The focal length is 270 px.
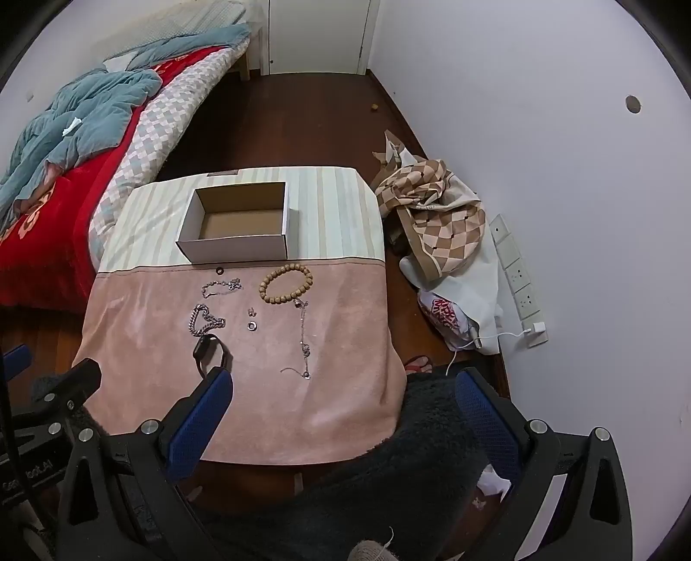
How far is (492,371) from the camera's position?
0.82m

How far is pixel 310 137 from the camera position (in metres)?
1.26

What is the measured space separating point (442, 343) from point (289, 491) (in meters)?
0.69

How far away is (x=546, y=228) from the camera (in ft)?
1.83

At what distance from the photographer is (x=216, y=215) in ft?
1.49

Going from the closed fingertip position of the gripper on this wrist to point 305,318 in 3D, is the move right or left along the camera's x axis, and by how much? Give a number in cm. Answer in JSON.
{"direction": "left", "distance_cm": 5.9}

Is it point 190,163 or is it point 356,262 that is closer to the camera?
point 356,262

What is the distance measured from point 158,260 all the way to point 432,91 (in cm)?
133.4

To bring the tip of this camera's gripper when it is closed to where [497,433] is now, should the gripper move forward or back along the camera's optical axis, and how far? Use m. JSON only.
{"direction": "back", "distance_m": 0.060}

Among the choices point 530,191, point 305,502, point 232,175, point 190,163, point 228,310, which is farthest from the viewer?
point 190,163

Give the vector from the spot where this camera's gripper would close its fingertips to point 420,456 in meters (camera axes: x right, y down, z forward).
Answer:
(0.087, 0.150, 0.125)

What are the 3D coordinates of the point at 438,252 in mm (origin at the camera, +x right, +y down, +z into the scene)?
(285, -125, 768)

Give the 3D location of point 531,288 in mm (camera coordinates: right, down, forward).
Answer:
(551, -16, 643)

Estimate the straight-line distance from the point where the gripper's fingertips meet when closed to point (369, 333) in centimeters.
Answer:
27.4

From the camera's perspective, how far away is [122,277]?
37.7 centimetres

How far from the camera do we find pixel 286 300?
403mm

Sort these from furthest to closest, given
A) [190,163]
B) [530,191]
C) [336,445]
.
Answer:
[190,163] > [530,191] > [336,445]

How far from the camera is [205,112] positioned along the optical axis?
4.341ft

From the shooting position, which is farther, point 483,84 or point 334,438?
point 483,84

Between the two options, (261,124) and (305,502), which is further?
(261,124)

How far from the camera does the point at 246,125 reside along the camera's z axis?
1.27m

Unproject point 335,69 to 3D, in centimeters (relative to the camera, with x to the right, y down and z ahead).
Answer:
(-7.6, -196.4, 171.6)

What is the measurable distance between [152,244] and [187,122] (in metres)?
0.58

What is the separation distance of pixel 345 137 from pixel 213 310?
1.28 metres

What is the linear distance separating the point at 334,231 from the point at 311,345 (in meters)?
0.21

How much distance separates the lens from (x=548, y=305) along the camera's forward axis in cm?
58.1

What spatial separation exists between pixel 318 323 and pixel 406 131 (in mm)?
1441
